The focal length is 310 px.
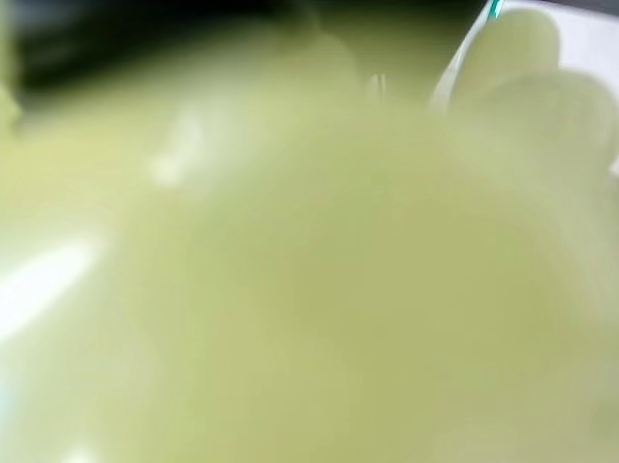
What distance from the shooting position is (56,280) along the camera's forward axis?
146 millimetres

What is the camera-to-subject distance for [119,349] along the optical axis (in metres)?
0.135

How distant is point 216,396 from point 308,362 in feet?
0.138

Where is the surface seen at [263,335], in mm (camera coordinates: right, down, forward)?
(-22, 50, 143)

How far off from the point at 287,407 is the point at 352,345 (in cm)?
4.0

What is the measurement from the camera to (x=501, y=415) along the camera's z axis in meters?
0.125

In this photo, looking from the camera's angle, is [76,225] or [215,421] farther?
[76,225]

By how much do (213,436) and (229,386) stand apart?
0.019 meters

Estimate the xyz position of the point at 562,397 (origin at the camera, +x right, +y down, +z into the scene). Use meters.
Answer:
(0.105, 0.070, 0.129)

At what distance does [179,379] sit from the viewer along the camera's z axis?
0.427 feet

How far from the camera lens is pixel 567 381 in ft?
0.438

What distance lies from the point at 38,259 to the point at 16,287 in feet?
0.054

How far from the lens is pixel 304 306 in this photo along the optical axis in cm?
15.1

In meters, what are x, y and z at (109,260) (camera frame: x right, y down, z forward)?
(-0.104, 0.015, 0.154)

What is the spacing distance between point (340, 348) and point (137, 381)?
0.092 meters

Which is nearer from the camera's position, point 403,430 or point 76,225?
point 403,430

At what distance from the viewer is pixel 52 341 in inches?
5.27

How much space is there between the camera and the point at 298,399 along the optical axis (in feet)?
0.424

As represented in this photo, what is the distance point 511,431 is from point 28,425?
0.195 meters

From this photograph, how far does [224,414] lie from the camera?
125 mm
